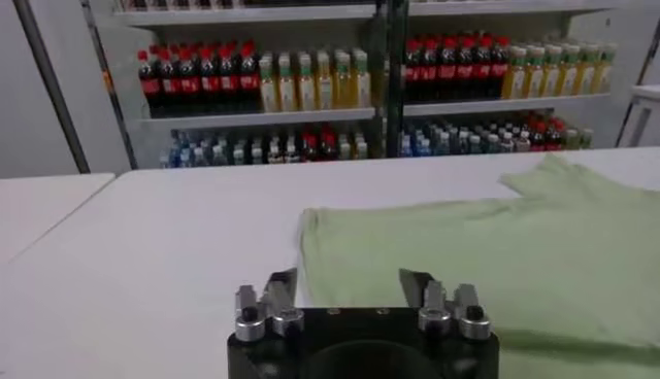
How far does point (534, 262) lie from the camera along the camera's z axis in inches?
15.50

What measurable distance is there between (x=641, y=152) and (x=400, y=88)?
718 millimetres

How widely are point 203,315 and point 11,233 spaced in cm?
35.6

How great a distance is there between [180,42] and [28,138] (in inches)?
45.27

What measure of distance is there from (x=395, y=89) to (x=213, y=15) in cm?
67.1

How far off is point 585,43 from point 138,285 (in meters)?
1.700

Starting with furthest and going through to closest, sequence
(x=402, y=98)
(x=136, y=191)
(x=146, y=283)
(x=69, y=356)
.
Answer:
(x=402, y=98) → (x=136, y=191) → (x=146, y=283) → (x=69, y=356)

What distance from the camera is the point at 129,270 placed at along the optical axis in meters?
0.397

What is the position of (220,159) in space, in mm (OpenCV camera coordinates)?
(-441, -144, 1362)

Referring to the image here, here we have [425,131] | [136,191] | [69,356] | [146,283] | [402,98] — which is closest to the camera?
[69,356]

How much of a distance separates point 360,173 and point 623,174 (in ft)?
1.520

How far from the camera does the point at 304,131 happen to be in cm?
147.2

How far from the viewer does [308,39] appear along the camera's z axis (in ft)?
4.862

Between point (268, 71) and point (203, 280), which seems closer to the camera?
point (203, 280)

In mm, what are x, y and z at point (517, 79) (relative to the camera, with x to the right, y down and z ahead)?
(736, -454, 1329)

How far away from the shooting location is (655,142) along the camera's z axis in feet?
6.747

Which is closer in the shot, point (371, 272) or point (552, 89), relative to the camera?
point (371, 272)

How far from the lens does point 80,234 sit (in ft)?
1.524

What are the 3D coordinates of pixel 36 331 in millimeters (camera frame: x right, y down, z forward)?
(-282, 130, 323)

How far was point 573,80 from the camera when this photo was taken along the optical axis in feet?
4.425

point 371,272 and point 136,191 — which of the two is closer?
point 371,272

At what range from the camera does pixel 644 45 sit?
1246 mm

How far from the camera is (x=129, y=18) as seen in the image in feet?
3.761
